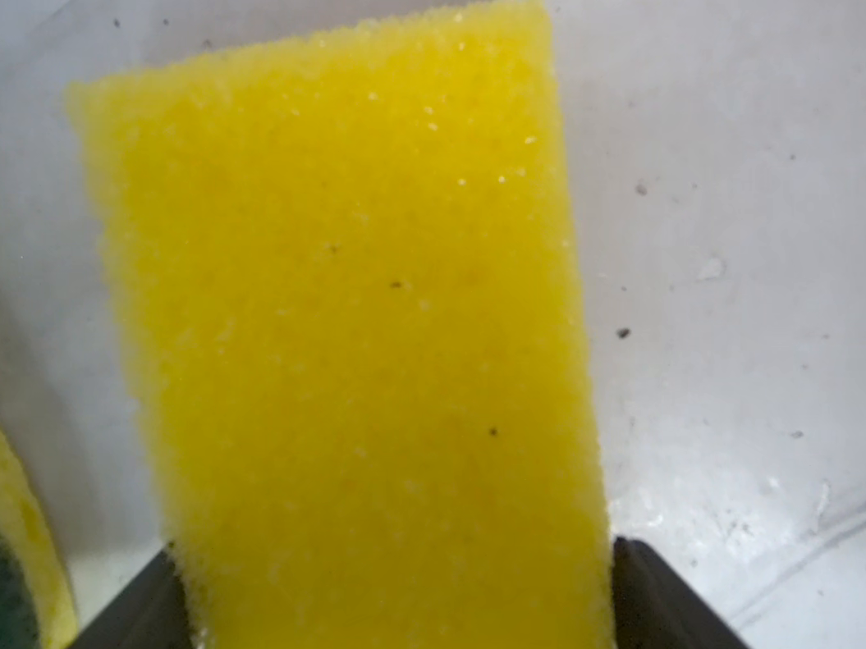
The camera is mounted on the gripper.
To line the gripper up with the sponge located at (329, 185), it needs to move 1.2 centimetres to the left.
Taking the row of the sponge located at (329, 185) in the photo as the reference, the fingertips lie below it.
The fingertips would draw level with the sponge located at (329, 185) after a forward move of 1.3 centimetres.
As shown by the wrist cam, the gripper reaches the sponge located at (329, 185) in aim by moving up.
